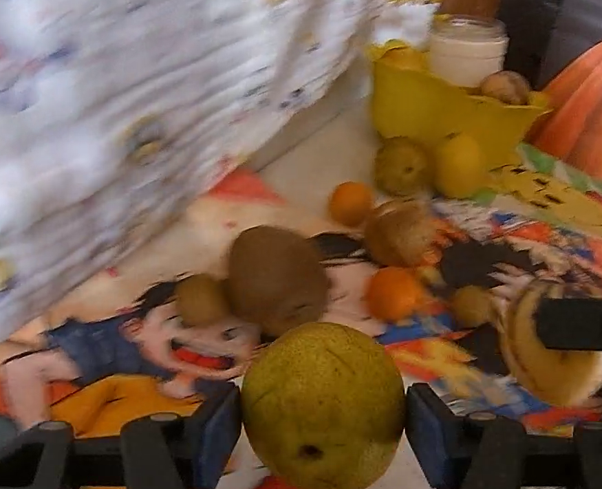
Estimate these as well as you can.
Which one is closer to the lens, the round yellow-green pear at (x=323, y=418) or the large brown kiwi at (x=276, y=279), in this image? the round yellow-green pear
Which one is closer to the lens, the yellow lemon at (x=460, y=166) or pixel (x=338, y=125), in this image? the yellow lemon at (x=460, y=166)
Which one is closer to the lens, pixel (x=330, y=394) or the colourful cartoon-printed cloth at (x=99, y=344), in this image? pixel (x=330, y=394)
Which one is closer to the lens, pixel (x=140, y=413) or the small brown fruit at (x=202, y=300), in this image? pixel (x=140, y=413)
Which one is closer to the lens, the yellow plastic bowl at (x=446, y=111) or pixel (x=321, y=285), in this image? pixel (x=321, y=285)
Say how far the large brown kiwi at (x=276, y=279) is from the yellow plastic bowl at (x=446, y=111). roughly 29.6 cm
